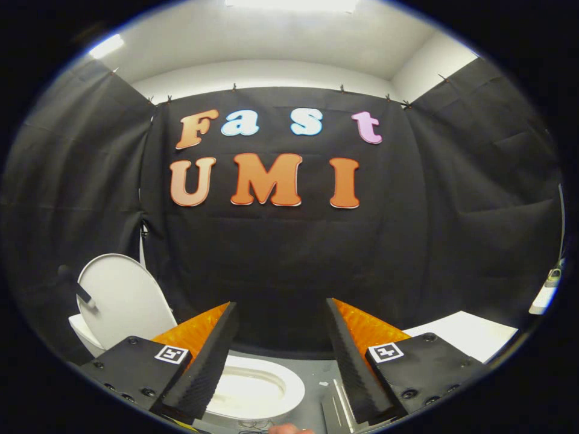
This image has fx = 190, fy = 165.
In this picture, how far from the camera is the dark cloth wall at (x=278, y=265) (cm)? The depth is 106.8 cm.
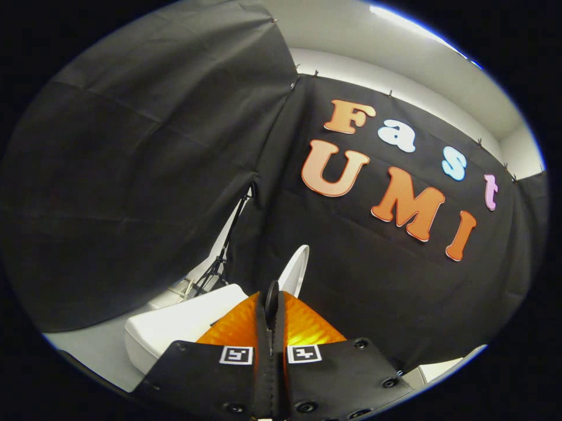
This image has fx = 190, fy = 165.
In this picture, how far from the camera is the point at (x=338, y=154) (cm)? The depth is 105.3 cm.
